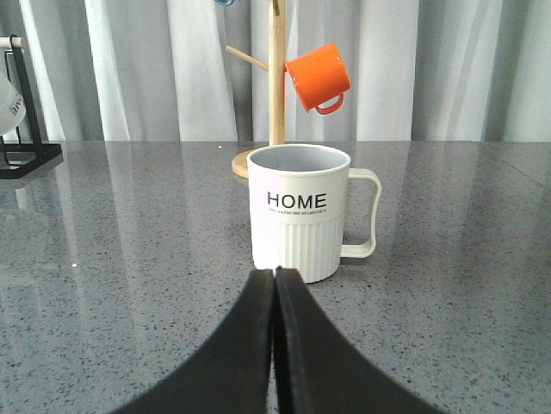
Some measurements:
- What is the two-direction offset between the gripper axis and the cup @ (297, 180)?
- 0.013 m right, 0.024 m down.
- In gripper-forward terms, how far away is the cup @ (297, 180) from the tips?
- 0.188 m.
